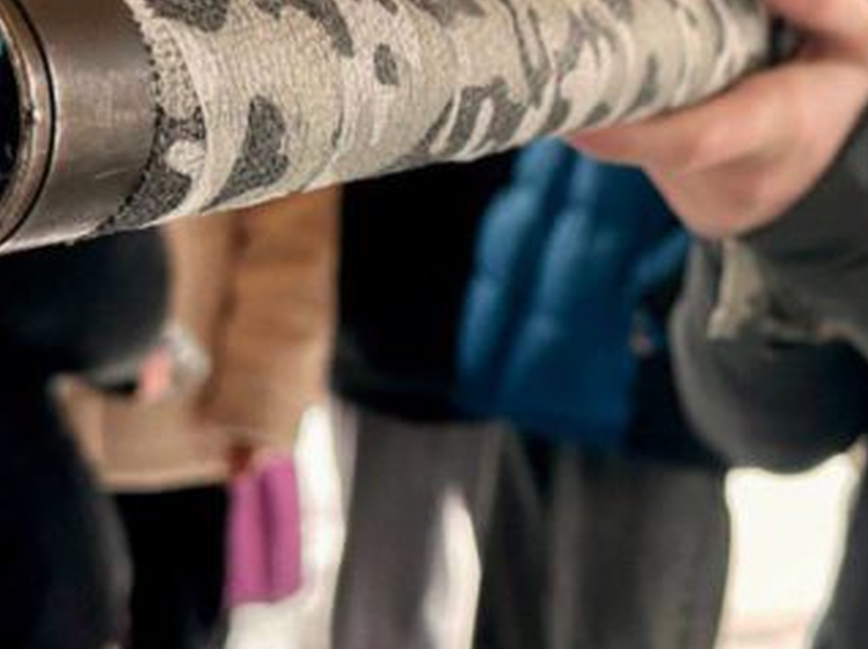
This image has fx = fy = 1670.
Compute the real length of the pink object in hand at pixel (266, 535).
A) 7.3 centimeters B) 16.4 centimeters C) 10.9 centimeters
B

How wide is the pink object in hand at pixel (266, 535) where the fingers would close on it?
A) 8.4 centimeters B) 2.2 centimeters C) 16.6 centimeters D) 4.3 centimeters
A

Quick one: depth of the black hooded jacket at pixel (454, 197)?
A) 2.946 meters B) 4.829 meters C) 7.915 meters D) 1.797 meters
D

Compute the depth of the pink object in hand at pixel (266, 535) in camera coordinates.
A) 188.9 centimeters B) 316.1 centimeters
A

